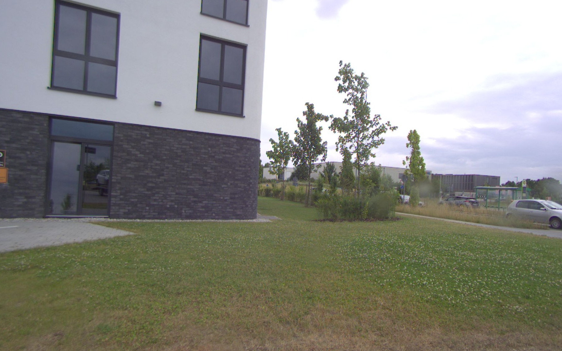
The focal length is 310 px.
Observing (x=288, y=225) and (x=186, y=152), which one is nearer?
(x=288, y=225)

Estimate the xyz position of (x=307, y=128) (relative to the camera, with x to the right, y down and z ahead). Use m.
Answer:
(1.78, -3.05, 20.80)

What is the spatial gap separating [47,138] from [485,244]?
1212 cm

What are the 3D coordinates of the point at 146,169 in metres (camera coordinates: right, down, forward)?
(-4.33, -0.19, 9.85)

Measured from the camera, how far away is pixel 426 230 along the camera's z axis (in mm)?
9116

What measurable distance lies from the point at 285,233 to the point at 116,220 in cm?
495

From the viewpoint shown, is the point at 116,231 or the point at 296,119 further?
the point at 296,119

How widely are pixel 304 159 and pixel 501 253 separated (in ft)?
46.6

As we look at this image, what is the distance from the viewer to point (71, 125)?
9.20 meters

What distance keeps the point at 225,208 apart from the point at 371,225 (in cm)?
499

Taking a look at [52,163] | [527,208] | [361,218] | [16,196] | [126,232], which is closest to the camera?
[126,232]

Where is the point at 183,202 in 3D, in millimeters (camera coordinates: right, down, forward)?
(-3293, 859, 10292)

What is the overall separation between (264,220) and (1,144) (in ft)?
25.4

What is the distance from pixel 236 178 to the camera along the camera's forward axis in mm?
11048

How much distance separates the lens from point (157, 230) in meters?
7.59

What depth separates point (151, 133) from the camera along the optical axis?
9879 millimetres

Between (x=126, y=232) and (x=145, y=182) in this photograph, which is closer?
(x=126, y=232)

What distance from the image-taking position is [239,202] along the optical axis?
438 inches

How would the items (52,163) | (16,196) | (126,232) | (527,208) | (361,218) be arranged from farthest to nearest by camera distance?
(527,208) > (361,218) > (52,163) > (16,196) > (126,232)

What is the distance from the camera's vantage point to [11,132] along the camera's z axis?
27.8 ft

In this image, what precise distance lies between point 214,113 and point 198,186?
98.7 inches

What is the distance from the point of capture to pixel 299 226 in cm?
934

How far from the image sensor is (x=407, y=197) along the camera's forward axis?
2350 centimetres
